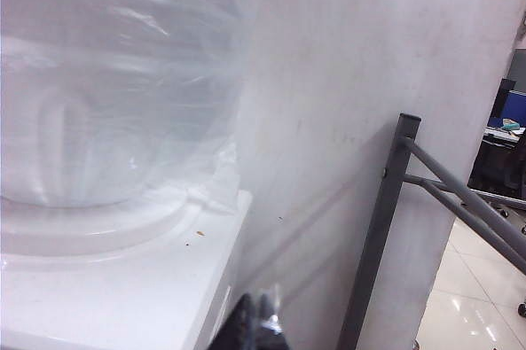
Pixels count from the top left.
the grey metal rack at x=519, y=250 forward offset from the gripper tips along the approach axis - 83 millimeters
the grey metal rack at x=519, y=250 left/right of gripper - Right
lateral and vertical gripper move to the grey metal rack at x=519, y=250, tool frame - Right 122 millimeters; down 71 millimeters
